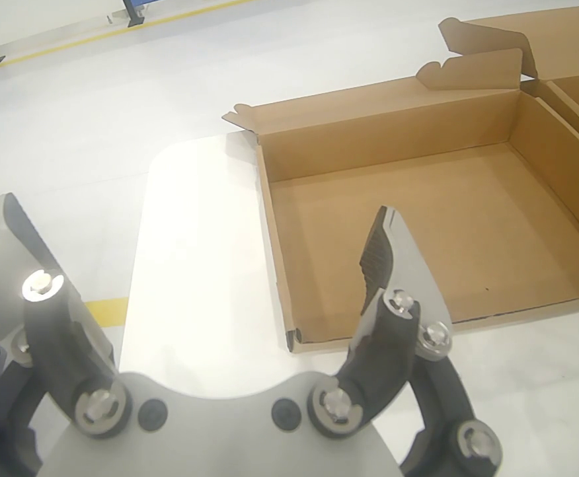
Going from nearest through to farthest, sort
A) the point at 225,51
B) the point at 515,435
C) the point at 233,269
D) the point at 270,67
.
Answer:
the point at 515,435 → the point at 233,269 → the point at 270,67 → the point at 225,51

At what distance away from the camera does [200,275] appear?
353 millimetres

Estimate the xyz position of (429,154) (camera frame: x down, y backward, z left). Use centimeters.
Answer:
(-10.5, -42.1, -17.4)

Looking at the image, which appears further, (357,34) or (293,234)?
(357,34)

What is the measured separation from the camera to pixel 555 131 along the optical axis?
358mm

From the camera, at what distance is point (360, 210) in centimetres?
38.3

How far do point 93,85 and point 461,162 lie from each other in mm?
2371

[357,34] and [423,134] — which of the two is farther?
[357,34]

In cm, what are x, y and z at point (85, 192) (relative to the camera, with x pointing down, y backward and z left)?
(-21.3, -137.8, 98.9)

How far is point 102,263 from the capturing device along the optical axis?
117.8cm

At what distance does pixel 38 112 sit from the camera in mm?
1773

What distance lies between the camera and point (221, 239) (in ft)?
1.239

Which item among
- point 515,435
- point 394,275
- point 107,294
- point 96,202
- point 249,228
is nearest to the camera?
point 394,275

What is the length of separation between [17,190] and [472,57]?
6.342 feet

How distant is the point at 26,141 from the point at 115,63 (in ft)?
3.007

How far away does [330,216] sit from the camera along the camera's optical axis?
38.0 cm

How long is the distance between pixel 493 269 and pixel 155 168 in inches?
16.68

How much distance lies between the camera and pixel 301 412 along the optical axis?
6.7 cm

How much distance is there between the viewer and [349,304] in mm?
326

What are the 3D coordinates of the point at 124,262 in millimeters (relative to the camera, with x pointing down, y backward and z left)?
(104, -1179, 647)

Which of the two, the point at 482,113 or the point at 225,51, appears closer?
the point at 482,113

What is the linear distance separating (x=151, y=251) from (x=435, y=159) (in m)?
0.368

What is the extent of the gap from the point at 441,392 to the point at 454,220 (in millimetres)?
322
